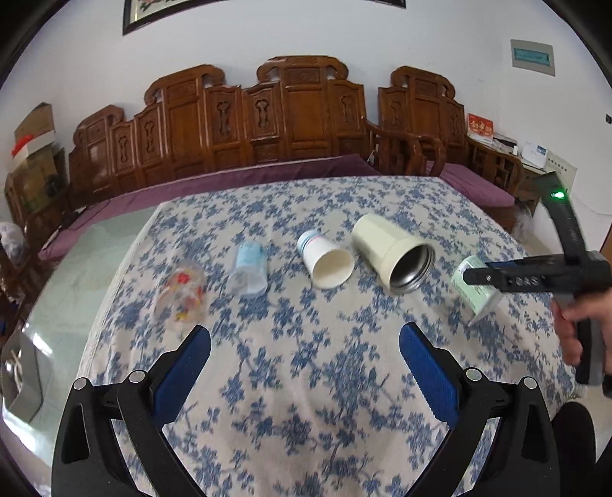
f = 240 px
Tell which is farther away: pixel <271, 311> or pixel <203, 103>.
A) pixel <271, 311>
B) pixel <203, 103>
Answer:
B
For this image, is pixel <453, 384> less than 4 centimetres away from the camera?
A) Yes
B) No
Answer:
B
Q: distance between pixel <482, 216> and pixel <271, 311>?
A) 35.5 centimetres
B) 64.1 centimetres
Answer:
B
